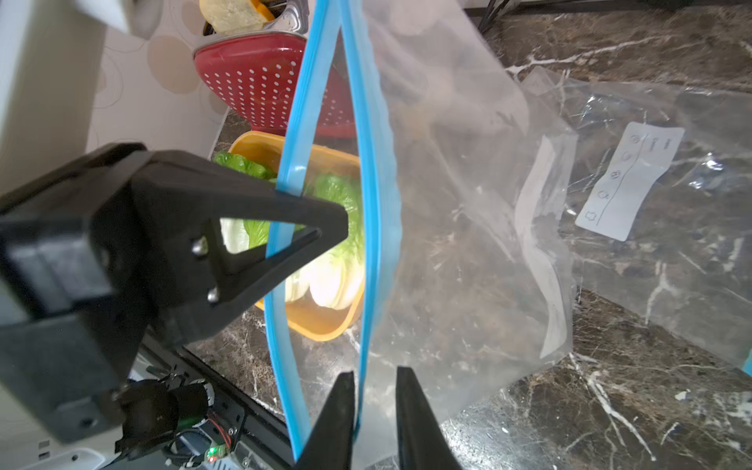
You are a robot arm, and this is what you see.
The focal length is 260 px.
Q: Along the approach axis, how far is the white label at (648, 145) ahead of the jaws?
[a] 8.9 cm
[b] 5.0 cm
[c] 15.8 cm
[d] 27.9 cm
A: d
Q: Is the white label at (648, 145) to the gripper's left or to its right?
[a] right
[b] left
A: a
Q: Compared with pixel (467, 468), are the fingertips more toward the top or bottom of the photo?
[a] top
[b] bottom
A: a
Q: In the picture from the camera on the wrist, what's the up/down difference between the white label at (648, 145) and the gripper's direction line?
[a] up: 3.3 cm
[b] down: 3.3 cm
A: a
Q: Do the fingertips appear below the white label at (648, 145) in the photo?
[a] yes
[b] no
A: a
